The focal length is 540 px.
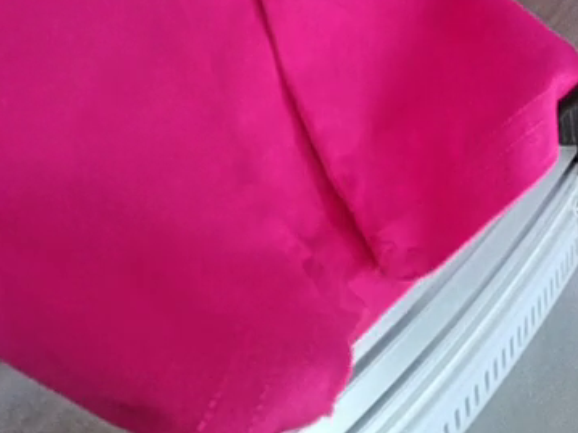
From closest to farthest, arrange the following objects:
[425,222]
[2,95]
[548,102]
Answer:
[2,95] → [548,102] → [425,222]

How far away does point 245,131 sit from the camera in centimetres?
17.2

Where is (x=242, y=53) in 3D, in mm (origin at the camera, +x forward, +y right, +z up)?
(168, -15, 52)

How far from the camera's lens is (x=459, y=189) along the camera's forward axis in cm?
18.1

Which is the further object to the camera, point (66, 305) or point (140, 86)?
point (140, 86)

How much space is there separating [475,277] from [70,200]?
0.753 ft

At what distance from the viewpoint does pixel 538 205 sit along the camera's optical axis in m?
0.340

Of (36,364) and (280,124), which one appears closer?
(36,364)

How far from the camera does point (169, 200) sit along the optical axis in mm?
154

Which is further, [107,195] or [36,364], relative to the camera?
[107,195]

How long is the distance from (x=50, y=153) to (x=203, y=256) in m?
0.053

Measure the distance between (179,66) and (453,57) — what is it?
103mm

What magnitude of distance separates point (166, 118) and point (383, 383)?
6.50 inches

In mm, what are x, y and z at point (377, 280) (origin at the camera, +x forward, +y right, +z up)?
(200, 33, -24)

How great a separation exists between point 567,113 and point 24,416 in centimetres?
19.6

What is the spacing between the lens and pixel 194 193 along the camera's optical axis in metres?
0.159

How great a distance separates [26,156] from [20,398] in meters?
0.071

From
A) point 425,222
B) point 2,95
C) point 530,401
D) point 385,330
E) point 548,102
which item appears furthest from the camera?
point 530,401

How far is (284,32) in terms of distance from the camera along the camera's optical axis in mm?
175

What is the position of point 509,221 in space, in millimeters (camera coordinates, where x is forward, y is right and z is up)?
(312, 134, -4)

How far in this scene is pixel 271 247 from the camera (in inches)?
6.93

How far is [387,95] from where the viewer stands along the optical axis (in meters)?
0.194

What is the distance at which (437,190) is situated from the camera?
18.4 cm
